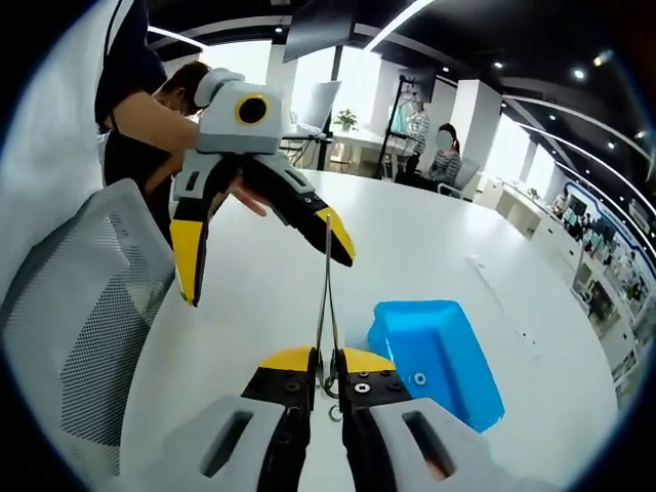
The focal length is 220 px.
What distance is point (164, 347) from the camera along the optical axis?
171 millimetres

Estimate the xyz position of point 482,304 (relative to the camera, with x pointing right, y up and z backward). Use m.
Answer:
(0.279, -0.099, -0.315)

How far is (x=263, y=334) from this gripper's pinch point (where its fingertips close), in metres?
0.128

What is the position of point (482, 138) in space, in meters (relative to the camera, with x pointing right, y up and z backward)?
(2.935, 2.147, -2.979)

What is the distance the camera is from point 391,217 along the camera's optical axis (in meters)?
0.520

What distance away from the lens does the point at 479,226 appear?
0.630 metres

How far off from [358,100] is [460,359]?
4428 millimetres

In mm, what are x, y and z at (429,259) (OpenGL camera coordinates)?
(201, -19, -401)

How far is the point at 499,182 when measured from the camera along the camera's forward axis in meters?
2.259

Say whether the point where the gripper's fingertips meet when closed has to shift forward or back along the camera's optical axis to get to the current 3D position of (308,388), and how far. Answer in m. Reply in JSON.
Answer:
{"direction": "back", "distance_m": 0.058}

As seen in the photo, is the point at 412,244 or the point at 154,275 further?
the point at 412,244

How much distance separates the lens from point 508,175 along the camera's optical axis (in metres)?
3.686

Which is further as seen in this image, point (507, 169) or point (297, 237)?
point (507, 169)

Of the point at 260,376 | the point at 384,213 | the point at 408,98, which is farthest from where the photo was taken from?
the point at 408,98

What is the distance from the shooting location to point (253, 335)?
21.8cm

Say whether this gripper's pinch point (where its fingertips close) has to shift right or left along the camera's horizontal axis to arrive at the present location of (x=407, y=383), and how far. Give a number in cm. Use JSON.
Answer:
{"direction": "right", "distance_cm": 8.2}

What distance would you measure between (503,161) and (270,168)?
18.719 feet

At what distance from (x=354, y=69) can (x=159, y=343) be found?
4.606 metres

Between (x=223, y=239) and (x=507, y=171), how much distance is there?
19.309ft

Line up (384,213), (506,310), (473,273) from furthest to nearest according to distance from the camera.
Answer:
1. (384,213)
2. (473,273)
3. (506,310)

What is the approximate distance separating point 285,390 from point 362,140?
2328 millimetres

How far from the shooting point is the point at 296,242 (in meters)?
0.372

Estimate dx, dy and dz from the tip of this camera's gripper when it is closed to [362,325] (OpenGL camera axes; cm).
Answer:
(3.7, -3.1, -13.1)

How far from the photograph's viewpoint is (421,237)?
46.9 centimetres

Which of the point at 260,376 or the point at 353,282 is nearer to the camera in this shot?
the point at 260,376

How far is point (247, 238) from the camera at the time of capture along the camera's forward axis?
35.9cm

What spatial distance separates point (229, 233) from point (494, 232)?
83.1 cm
